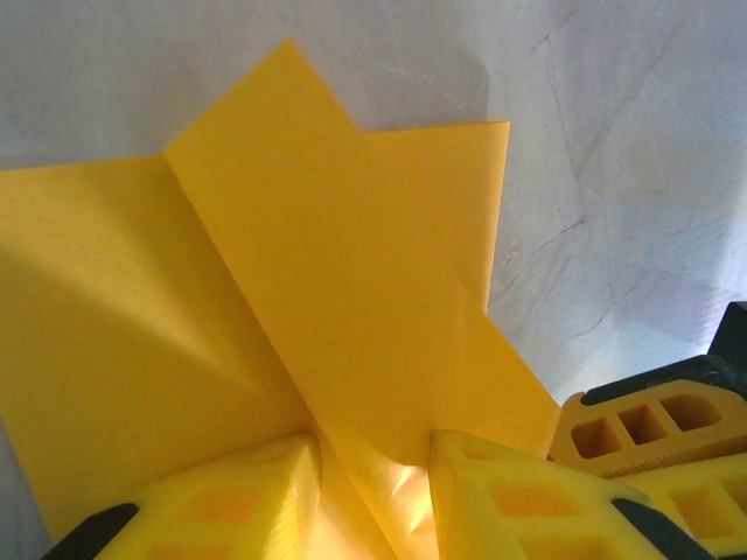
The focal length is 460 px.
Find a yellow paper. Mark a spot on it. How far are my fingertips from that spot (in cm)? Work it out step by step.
Where the fingertips would meet: at (370, 454), depth ≈ 9.3 cm
Yellow paper: at (392, 355), depth ≈ 8.0 cm
Forward = object depth - fingertip depth = 8.0 - 9.3 = -1.3 cm
Right of the fingertips ≈ 0.4 cm
Down from the fingertips ≈ -2.2 cm
Total distance = √(forward² + right² + down²) = √((-1.3)² + 0.4² + (-2.2)²) = 2.6 cm
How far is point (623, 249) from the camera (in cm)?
16.6
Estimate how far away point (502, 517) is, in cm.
6.1
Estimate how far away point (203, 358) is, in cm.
6.9
